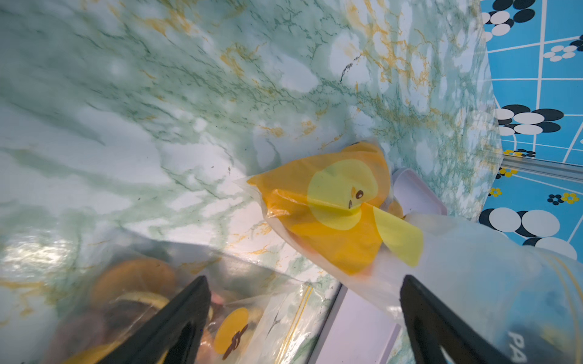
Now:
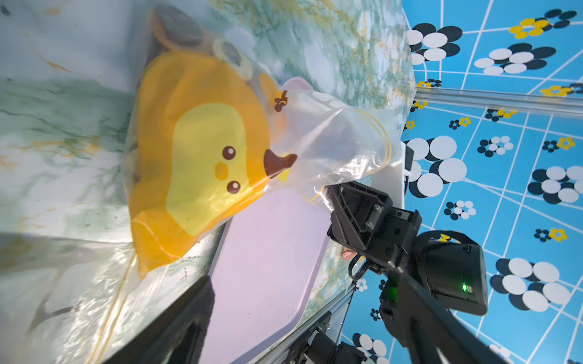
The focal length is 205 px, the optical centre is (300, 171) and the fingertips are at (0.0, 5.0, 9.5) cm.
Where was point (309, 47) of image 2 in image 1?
[420, 143]
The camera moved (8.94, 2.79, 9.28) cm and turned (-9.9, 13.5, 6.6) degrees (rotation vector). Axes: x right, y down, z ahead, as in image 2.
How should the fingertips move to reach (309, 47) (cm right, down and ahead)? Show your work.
Match in image 1: (420, 143)
Lens distortion: small, but non-square pixels can throw off triangulation
Depth by eye ≈ 25.1 cm
Right of the camera ≈ 1.1 cm
Down from the camera ≈ -14.3 cm
From the fingertips = (right, down, depth) − fingertips = (1.1, -14.3, 25.1) − (0.0, 5.0, 9.5) = (1.1, -19.3, 15.6) cm
Would the fingertips close on that exact spot? no
